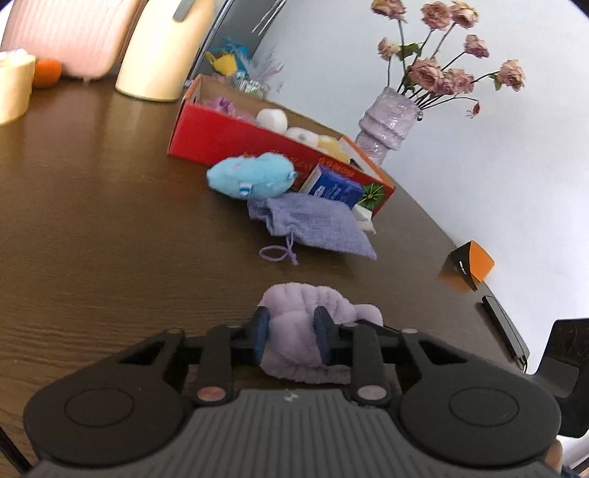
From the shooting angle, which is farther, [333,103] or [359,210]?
[333,103]

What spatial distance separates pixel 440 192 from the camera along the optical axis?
73.7 cm

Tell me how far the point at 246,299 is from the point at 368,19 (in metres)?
1.59

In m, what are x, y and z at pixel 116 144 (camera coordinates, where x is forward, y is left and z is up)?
(0.251, 0.202, 0.116)

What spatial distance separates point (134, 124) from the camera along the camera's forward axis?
1.000 feet

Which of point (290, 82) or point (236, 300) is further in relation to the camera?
point (290, 82)

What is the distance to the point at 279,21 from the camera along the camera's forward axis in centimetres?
205.1

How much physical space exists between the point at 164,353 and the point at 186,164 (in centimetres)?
26.5

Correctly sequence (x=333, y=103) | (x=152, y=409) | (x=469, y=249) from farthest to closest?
1. (x=333, y=103)
2. (x=469, y=249)
3. (x=152, y=409)

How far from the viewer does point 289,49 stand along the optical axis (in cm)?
175.3

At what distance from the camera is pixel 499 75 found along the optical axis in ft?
1.43

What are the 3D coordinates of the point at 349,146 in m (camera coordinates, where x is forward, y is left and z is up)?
(0.525, -0.114, 0.202)

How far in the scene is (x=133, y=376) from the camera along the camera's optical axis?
60mm

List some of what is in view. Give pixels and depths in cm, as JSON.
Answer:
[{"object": "orange-black box", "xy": [469, 265], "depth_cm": 52.5}, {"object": "fluffy lilac headband", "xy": [306, 305], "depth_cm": 14.4}, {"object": "red open box", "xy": [236, 142], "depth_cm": 29.5}, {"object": "blue plush toy", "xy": [250, 177], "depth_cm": 24.8}, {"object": "blue tissue pack", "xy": [333, 186], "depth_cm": 33.8}, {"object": "purple drawstring pouch", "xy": [313, 224], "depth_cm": 27.1}]

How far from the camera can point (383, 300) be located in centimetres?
28.1

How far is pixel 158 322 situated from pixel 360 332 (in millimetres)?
118

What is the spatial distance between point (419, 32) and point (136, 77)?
1.08 metres

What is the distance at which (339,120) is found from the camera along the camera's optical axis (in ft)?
3.95
